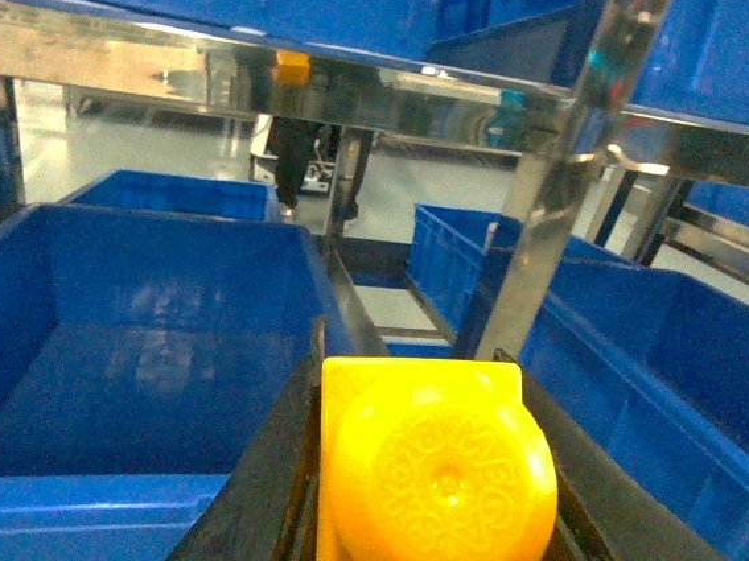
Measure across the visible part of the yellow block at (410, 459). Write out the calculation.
Actual size ≈ 2.8 cm
Edges: (321, 459), (552, 459)
Size in pixels = 552 - 321 = 231 px
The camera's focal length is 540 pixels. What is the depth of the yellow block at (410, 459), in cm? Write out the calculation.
Distance = focal length × actual size / size in pixels = 540 × 2.8 / 231 = 6.5 cm
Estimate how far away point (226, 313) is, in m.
0.759
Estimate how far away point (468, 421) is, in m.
0.065
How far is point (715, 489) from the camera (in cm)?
41.3
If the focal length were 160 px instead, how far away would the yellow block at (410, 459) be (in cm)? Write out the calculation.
Distance = focal length × actual size / size in pixels = 160 × 2.8 / 231 = 1.9 cm
